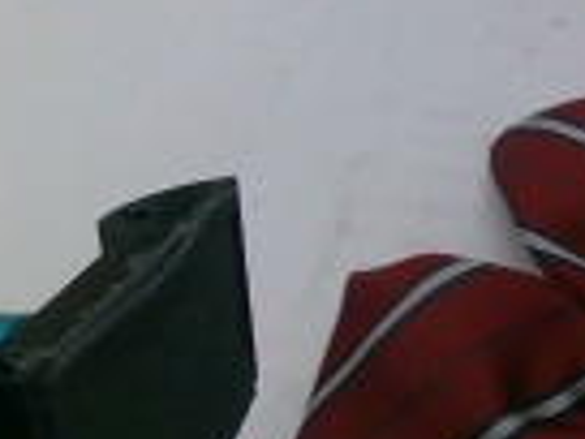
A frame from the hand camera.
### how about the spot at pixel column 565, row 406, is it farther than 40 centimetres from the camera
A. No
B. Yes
A

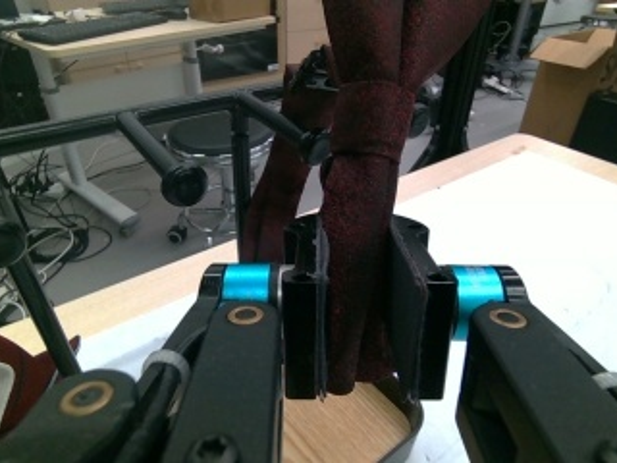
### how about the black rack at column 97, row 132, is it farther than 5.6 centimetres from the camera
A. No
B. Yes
B

